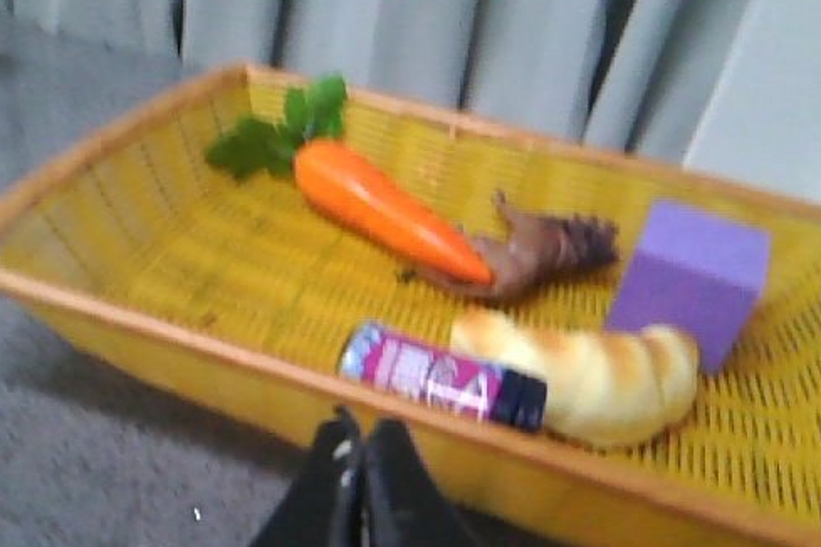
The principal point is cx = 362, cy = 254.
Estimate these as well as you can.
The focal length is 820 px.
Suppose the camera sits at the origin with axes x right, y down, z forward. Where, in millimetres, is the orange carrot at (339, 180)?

(-13, -42, 471)

